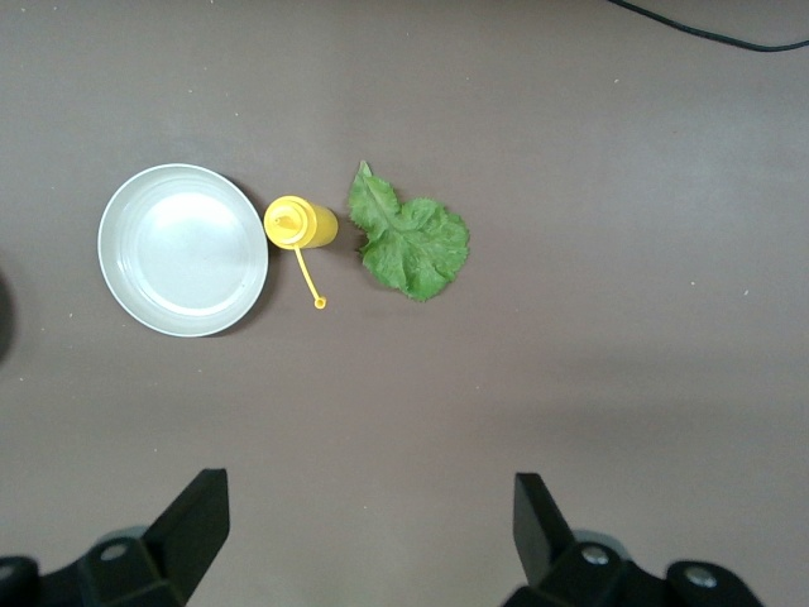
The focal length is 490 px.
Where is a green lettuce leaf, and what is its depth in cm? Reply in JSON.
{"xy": [417, 249], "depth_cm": 56.7}
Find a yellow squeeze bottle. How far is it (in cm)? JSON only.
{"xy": [298, 224], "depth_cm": 43.1}
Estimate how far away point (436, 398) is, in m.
0.605
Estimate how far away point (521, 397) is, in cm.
60.1
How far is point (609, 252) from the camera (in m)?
0.574
